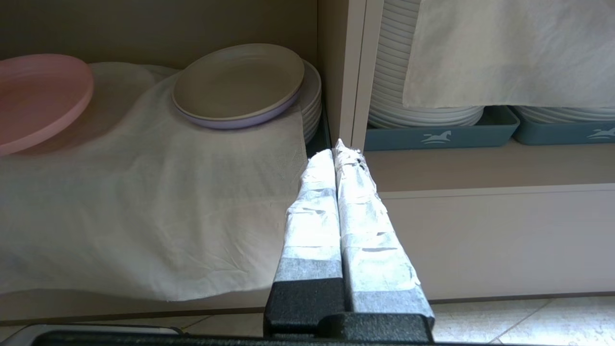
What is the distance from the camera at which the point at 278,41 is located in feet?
1.950

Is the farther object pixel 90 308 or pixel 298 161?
pixel 90 308

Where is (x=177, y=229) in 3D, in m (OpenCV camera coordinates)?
(-0.181, 0.077, 0.419)

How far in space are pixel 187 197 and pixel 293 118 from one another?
173 millimetres

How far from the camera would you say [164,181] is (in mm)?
393

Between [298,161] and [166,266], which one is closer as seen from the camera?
[298,161]

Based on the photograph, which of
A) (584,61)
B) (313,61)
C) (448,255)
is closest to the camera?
(584,61)

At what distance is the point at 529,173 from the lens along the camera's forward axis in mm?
447

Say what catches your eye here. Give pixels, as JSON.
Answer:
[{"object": "plate", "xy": [38, 95]}]

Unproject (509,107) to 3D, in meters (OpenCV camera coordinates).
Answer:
(0.315, -0.104, 0.481)

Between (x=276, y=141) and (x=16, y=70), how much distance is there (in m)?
0.417

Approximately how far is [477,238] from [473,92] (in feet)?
0.780

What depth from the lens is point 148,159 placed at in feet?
1.292

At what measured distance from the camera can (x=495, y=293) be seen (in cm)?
64.9

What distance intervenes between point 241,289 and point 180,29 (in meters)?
0.479

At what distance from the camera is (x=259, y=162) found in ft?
1.295

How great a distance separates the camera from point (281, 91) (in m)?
0.433

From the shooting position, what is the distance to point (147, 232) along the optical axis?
0.419 metres
